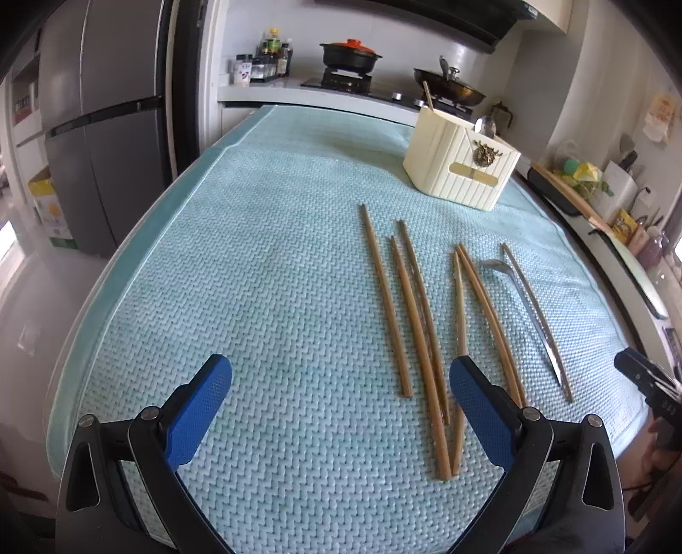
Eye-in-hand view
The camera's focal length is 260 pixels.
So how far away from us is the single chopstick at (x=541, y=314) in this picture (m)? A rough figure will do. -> approximately 0.24 metres
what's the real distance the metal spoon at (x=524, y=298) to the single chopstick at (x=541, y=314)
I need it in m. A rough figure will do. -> approximately 0.03 metres
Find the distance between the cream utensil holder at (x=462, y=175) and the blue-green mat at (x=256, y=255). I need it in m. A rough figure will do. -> approximately 0.32 metres
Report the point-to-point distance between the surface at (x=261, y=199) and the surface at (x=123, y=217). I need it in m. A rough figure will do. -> approximately 1.01 metres
